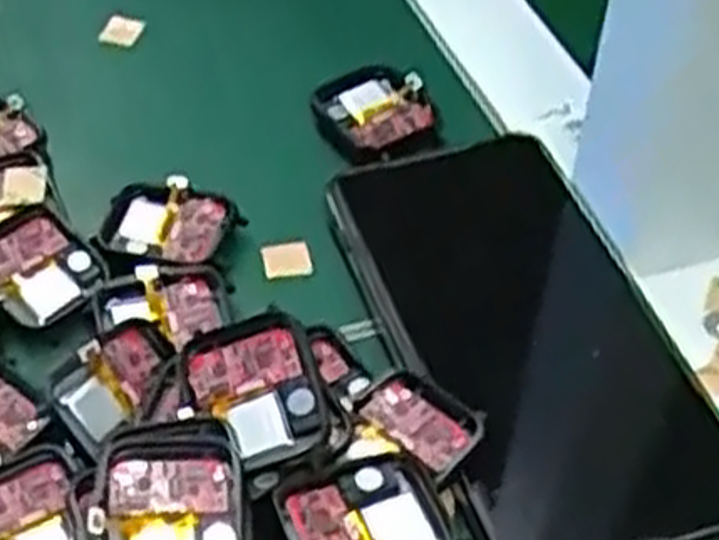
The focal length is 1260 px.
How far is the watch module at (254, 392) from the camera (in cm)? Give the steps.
Opposite edges: (229, 324), (276, 467)
True span ~ 4.1 cm
Span in pixels = sqrt((276 - 229)**2 + (467 - 324)**2) = 151 px
Depth = focal length * true span / span in pixels = 1260 * 4.1 / 151 = 34.2 cm
